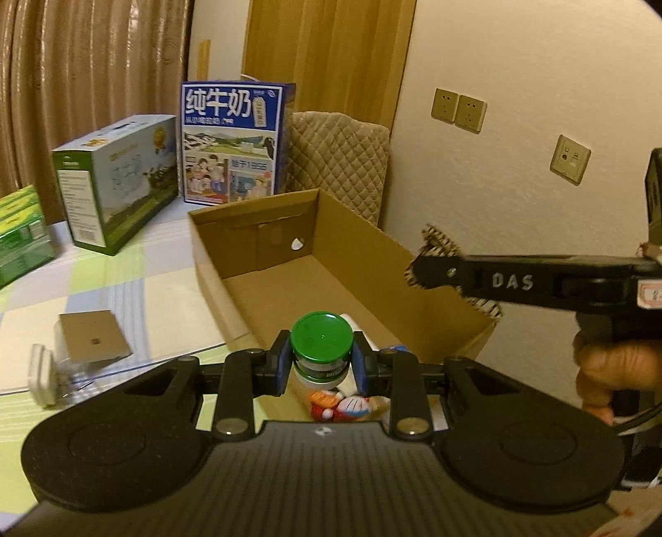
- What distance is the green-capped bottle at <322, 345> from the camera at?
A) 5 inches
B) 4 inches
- A)
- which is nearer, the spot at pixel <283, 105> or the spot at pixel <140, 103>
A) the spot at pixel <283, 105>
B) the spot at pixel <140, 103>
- A)
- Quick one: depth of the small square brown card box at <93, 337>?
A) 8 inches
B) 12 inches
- B)
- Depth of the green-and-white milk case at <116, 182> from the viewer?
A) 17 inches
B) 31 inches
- A)
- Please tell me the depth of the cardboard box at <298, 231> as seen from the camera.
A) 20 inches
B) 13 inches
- A)
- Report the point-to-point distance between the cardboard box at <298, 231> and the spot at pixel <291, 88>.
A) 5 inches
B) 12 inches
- B)
